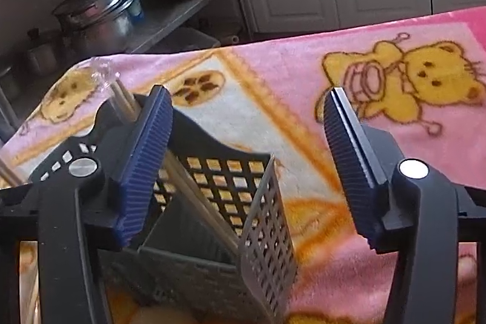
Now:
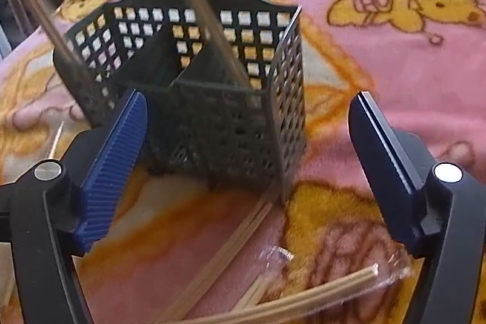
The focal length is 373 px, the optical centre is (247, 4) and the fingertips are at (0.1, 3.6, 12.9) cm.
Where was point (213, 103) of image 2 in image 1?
[183, 268]
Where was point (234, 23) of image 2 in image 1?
[204, 169]
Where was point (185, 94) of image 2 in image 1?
[154, 259]
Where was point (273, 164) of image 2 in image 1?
[258, 310]
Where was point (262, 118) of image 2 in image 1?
[238, 282]
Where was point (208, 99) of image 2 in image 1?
[178, 265]
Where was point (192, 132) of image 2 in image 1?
[169, 282]
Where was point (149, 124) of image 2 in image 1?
[125, 267]
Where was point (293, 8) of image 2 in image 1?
[266, 156]
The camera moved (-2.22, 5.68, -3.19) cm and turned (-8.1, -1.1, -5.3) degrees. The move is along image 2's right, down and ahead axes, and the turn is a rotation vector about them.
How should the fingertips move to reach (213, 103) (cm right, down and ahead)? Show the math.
In image 1: (183, 268)
Lens distortion: too large to triangulate
Depth ≈ 21.2 cm
Right of the camera = (x - centre x) · depth / focal length = (213 - 247) · 21.2 / 373 = -1.9 cm
Down from the camera = (y - centre y) · depth / focal length = (103 - 4) · 21.2 / 373 = 5.6 cm
Offset = (right, down, depth) - fingertips = (-1.9, 5.6, 21.2) - (0.1, 3.6, 12.9) = (-2.0, 2.0, 8.3) cm
Is that point where the fingertips would close? no
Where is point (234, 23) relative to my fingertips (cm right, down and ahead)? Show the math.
In image 1: (204, 169)
Lens distortion: too large to triangulate
Depth ≈ 26.5 cm
Right of the camera = (x - centre x) · depth / focal length = (234 - 247) · 26.5 / 373 = -0.9 cm
Down from the camera = (y - centre y) · depth / focal length = (23 - 4) · 26.5 / 373 = 1.3 cm
Offset = (right, down, depth) - fingertips = (-0.9, 1.3, 26.5) - (0.1, 3.6, 12.9) = (-1.0, -2.3, 13.6) cm
Is that point where the fingertips would close? no
